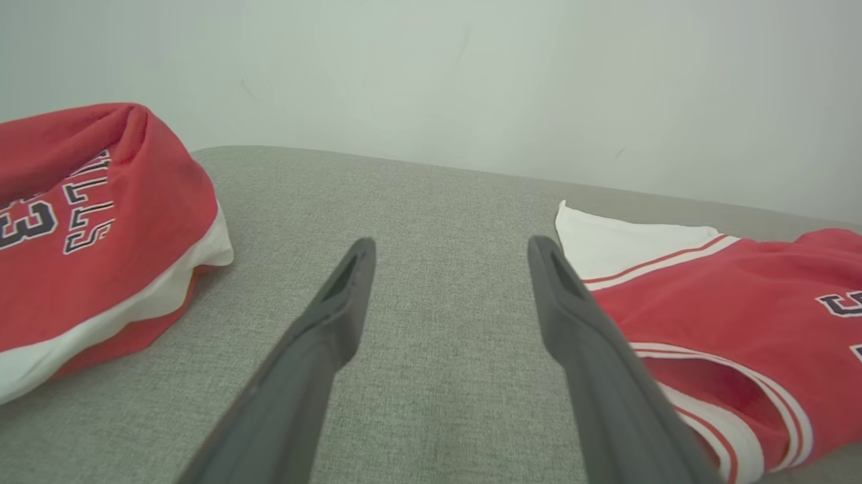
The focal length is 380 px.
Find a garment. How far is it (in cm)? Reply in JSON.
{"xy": [85, 224], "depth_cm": 17.9}
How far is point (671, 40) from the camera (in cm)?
52.3
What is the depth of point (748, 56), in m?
0.53
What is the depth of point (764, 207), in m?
0.64
